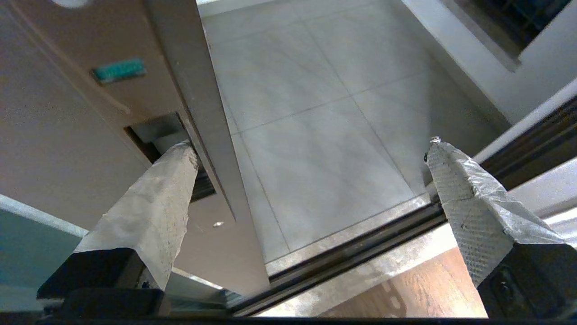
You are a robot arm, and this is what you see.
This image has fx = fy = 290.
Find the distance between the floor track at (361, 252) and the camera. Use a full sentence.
The floor track at (361, 252) sits 1.23 m from the camera.

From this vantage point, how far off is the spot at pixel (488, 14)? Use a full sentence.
From the lens, the spot at pixel (488, 14) is about 1.41 m away.

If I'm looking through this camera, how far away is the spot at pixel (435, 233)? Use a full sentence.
The camera's distance to the spot at pixel (435, 233) comes out to 1.24 m.

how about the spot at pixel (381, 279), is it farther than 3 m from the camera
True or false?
false

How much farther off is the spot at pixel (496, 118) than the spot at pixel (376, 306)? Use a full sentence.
The front-to-back separation from the spot at pixel (376, 306) back to the spot at pixel (496, 118) is 0.36 m.

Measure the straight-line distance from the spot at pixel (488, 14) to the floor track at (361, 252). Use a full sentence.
distance from the spot at pixel (488, 14) to the floor track at (361, 252) is roughly 1.30 m

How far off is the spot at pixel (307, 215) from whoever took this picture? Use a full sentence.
The picture puts the spot at pixel (307, 215) at a depth of 1.18 m.

